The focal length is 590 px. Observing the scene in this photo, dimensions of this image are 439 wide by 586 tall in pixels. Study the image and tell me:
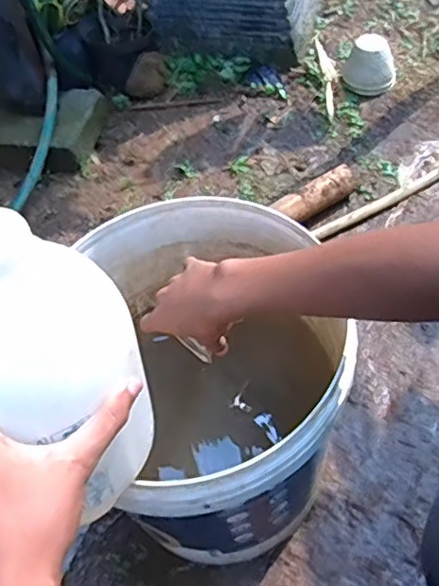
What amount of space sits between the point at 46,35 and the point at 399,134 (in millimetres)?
784

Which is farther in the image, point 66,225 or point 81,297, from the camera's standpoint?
point 66,225

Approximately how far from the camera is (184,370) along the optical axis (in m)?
0.721

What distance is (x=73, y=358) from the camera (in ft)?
1.224

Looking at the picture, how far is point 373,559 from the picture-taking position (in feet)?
2.540

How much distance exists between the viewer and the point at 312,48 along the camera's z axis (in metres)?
1.467

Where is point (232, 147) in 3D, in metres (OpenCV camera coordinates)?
(0.031, -0.336, 1.324)

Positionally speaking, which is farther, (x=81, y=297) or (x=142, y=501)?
(x=142, y=501)

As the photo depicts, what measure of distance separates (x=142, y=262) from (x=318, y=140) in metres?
0.716

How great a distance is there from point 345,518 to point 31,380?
57.9cm

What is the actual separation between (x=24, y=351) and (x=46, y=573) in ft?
0.379

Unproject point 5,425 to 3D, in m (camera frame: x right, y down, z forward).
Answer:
(-0.118, 0.072, 0.359)

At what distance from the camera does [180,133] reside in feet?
4.461

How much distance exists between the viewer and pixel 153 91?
143.5 centimetres

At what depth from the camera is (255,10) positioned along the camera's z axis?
1367mm

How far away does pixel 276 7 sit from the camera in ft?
4.416

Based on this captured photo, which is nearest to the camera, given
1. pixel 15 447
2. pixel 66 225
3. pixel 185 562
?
pixel 15 447

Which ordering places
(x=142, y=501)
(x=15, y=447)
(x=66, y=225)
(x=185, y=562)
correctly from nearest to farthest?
(x=15, y=447) < (x=142, y=501) < (x=185, y=562) < (x=66, y=225)

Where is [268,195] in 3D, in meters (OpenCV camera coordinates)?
(0.103, -0.205, 1.201)

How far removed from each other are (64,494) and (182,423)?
1.167 feet

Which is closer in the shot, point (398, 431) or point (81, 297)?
point (81, 297)

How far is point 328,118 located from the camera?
132.2 cm

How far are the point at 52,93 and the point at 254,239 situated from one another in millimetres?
792
